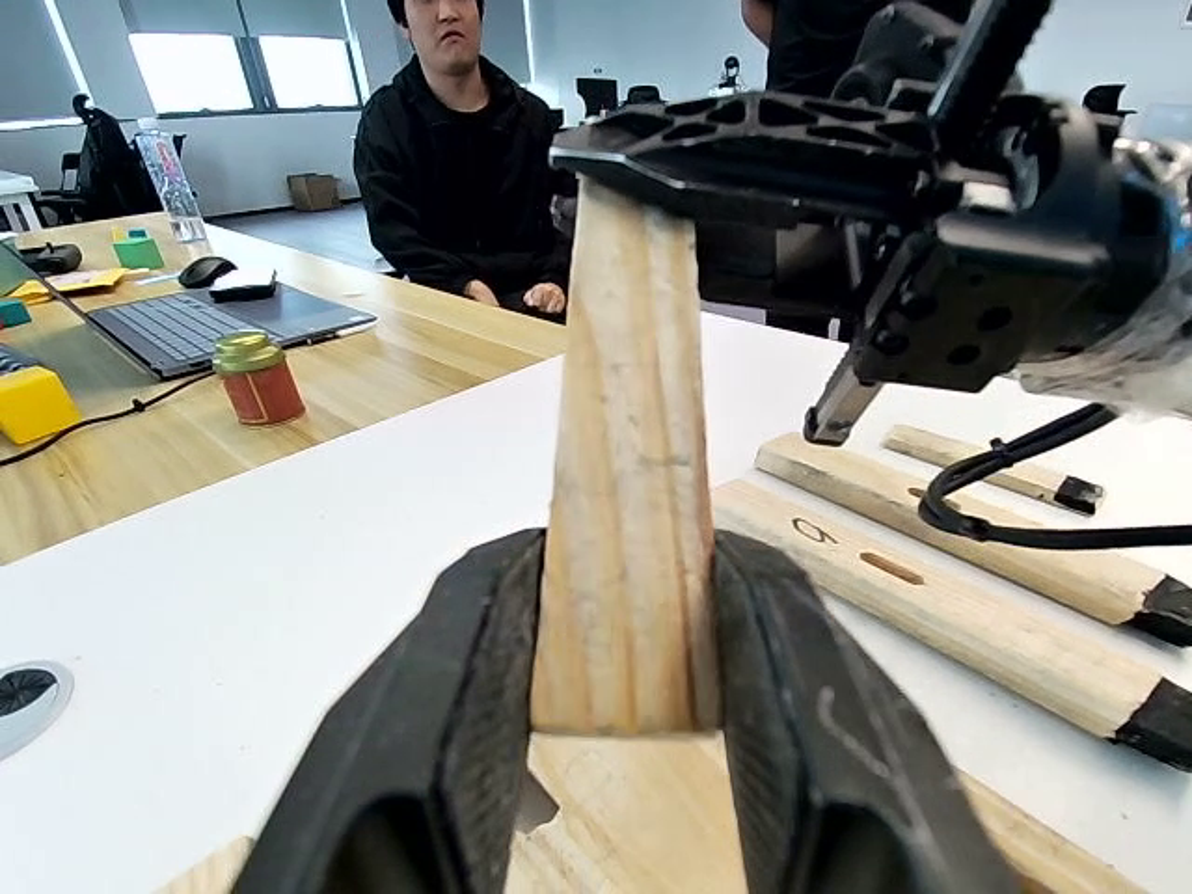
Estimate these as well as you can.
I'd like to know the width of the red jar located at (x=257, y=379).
5.4 centimetres or so.
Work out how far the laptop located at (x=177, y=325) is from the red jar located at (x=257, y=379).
Estimated: 33.0 centimetres.
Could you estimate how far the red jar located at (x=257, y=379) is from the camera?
47.8 centimetres, roughly.
